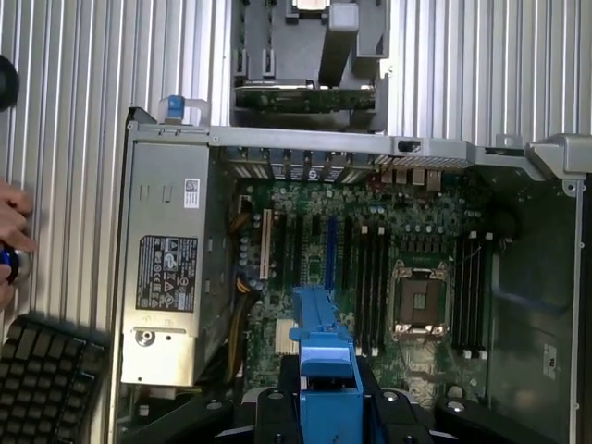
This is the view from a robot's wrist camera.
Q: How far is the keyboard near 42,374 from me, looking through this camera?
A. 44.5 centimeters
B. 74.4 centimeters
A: A. 44.5 centimeters
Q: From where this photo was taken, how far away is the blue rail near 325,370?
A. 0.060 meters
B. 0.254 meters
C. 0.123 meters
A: C. 0.123 meters
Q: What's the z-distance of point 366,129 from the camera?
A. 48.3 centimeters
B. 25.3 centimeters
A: A. 48.3 centimeters
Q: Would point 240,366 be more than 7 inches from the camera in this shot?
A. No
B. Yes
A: B. Yes
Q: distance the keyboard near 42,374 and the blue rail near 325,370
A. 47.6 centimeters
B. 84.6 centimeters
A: A. 47.6 centimeters
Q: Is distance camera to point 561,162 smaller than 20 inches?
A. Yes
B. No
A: A. Yes
